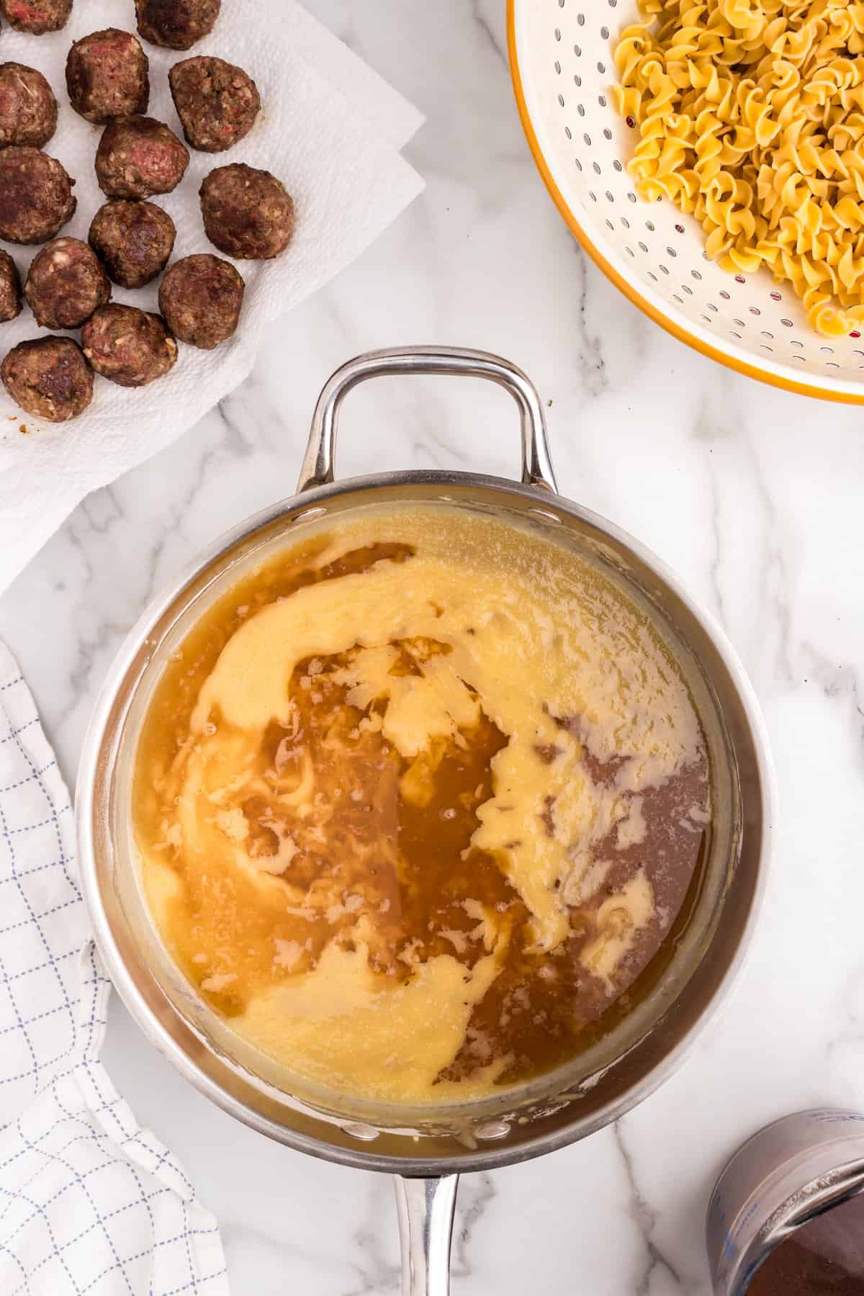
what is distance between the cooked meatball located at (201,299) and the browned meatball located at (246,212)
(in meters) 0.041 m.
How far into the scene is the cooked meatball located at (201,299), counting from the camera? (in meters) 0.655 m.
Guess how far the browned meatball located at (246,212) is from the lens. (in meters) 0.651 m.
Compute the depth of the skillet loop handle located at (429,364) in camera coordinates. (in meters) 0.593 m.
